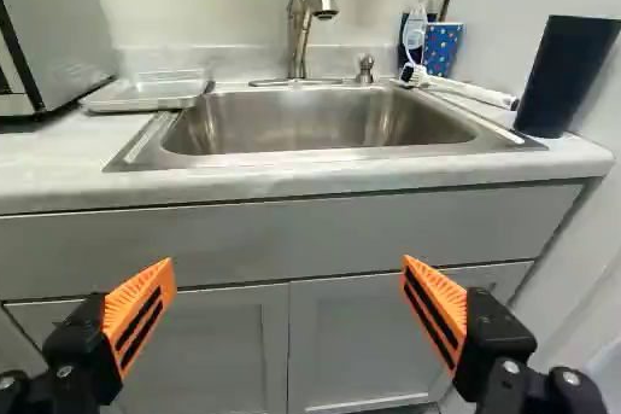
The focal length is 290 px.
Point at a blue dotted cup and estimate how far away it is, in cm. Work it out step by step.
Location: (444, 36)
Opposite edges: (425, 45), (456, 51)
Apparent size = sqrt((456 - 425)^2 + (51 - 45)^2) = 32 px
Real size ≈ 7.6 cm
Distance from the camera = focal length * real size / apparent size = 290 * 7.6 / 32 = 68.9 cm
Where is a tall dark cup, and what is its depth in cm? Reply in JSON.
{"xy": [575, 46], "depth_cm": 37.8}
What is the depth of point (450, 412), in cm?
76.2
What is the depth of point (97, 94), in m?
0.59
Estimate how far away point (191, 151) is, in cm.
57.8
